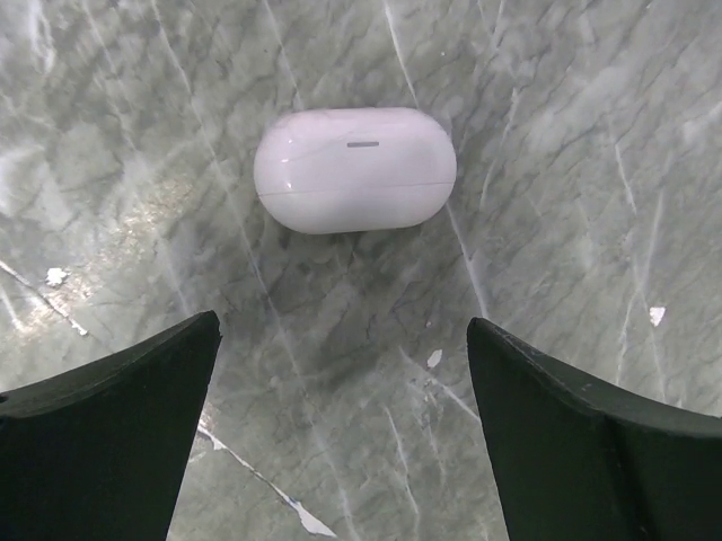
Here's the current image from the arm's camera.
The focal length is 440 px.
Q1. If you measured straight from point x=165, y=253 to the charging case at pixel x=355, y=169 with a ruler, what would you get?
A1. 0.074 metres.

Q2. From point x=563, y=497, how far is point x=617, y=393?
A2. 0.022 metres.

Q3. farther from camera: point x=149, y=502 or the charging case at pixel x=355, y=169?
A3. The charging case at pixel x=355, y=169.

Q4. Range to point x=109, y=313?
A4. 0.155 metres.

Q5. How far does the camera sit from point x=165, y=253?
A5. 0.154 metres.

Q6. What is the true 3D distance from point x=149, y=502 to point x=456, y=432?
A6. 0.128 metres.

